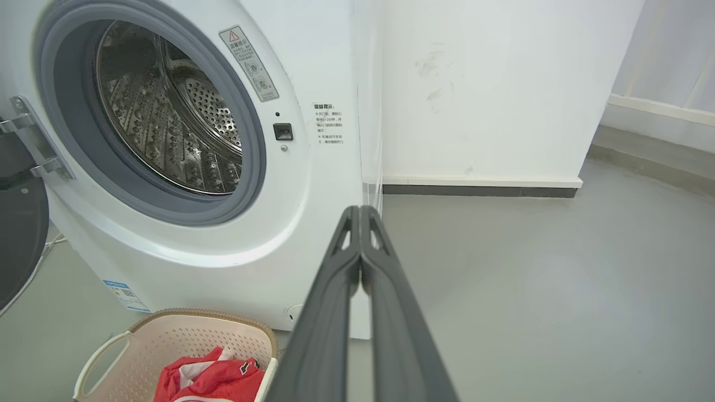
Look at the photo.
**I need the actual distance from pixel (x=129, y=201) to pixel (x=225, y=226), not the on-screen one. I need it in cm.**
17.4cm.

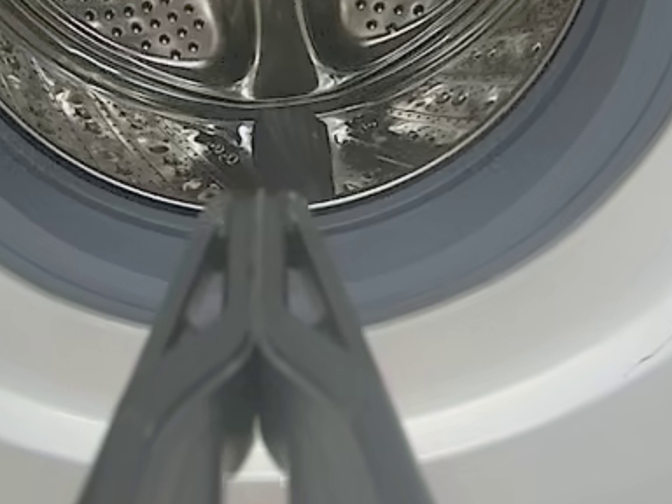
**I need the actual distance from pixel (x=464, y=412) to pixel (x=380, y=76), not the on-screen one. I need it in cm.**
38.9cm.

